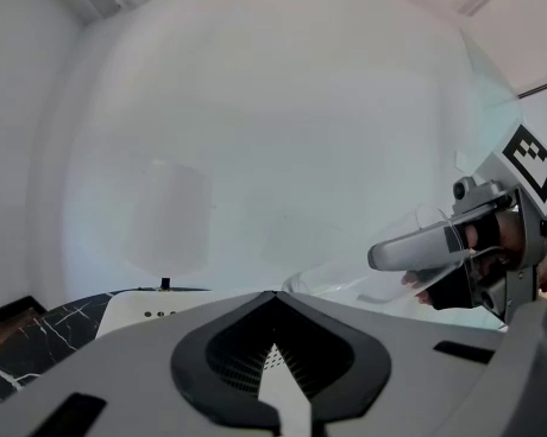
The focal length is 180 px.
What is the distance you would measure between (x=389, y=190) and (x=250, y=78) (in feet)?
2.18

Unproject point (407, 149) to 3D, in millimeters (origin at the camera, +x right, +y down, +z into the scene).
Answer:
(537, -268, 588)

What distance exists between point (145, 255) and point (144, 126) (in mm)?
574

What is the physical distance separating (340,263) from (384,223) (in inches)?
8.86

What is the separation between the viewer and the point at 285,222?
0.60 meters

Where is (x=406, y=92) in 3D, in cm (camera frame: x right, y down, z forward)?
(57.6, -53.2, 55.8)

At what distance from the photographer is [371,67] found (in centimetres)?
54.1

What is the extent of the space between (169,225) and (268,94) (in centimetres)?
55.2

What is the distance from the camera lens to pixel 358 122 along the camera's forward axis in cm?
57.0

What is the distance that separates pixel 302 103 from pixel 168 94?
1.686 ft

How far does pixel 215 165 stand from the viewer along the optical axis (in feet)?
1.87

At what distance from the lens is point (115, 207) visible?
0.58 metres

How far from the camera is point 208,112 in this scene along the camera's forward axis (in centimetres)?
54.8

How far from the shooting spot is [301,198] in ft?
1.95

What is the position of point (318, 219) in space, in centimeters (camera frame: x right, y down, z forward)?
(15.2, 0.3, 60.5)

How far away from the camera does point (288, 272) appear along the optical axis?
623 millimetres

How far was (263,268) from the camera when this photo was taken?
617 mm

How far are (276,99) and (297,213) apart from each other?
410mm
